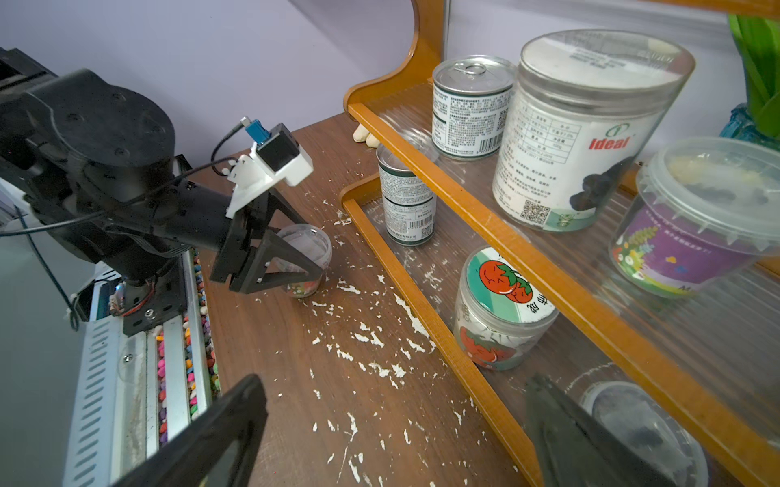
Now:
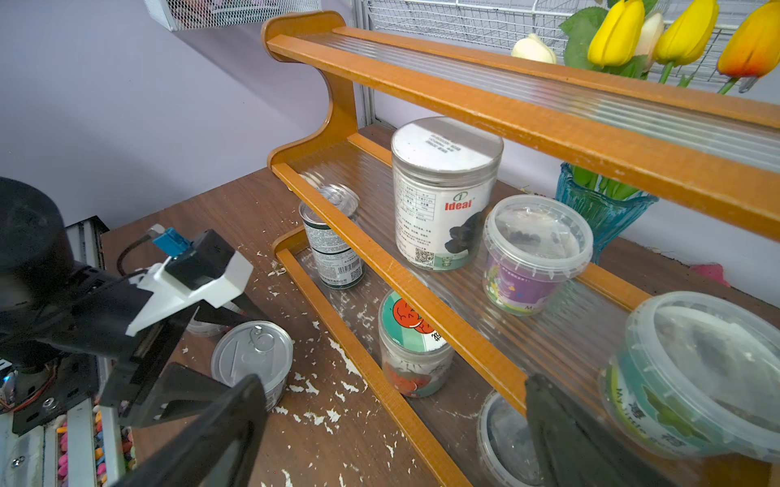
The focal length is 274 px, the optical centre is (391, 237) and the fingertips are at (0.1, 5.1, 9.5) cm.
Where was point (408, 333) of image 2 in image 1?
[498, 300]
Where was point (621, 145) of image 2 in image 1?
out of view
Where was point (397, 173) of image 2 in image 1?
[524, 99]
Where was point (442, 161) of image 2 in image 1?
[602, 78]
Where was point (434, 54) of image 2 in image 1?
out of view
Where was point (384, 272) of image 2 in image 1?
[481, 225]
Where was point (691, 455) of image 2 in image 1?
out of view
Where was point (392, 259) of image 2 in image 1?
[490, 213]
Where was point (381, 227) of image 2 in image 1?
[470, 179]
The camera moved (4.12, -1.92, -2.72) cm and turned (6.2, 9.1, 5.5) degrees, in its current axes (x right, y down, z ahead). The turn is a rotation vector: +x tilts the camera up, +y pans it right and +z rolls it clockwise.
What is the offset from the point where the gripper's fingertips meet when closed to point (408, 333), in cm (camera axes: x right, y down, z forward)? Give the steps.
Match in image 1: (498, 300)
Lens distortion: small
Corrected for the turn = (498, 300) rotated by (-6.2, -9.1, -5.5) degrees = (459, 320)
Shift in x = 459 - 408 = 51 px
Pixels from centre = 459 - 391 = 68 px
Depth = (focal length * move right - pixels from centre * move ahead) / shift = (274 * 4.12 - 68 * (-2.72)) / 51 = (1128.88 - (-184.96)) / 51 = 1313.84 / 51 = 25.8 cm
Right of the camera ≈ 1.7 cm
Down from the camera ≈ 8.5 cm
Offset = (right, down, depth) - fingertips = (1.7, 8.5, 25.8) - (0.1, 5.1, 9.5) = (1.6, 3.4, 16.3) cm
Between the fingers? no
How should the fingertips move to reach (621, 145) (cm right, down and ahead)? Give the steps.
Match in image 1: out of view, so can't triangulate
Estimated depth ≈ 11.5 cm
Right of the camera ≈ 9.7 cm
Down from the camera ≈ -3.6 cm
Offset = (right, down, depth) - fingertips = (9.7, -3.6, 11.5) - (0.1, 5.1, 9.5) = (9.6, -8.7, 2.0) cm
Between the fingers? no
